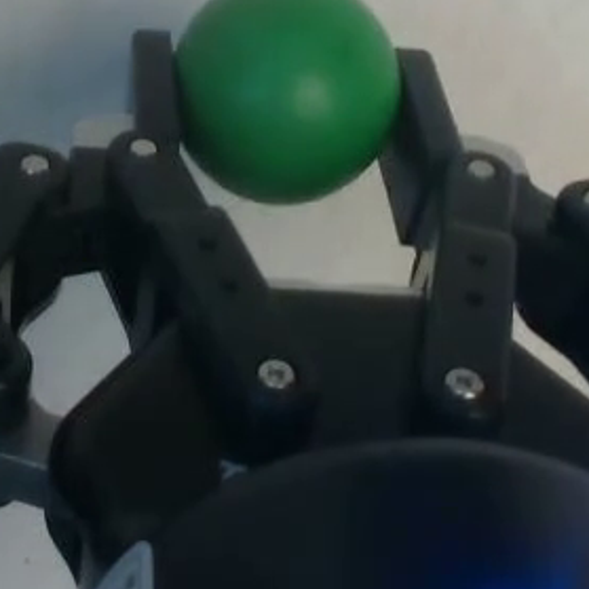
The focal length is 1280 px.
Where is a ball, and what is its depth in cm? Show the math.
Location: (286, 64)
Edges: (182, 99), (398, 74)
Size in the image = sqrt((398 - 182)**2 + (99 - 74)**2) = 217 px
Actual size ~ 3.4 cm
Distance = focal length * actual size / size in the image = 1280 * 3.4 / 217 = 20.1 cm
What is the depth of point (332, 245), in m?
0.353
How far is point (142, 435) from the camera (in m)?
0.139
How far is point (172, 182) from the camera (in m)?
0.173
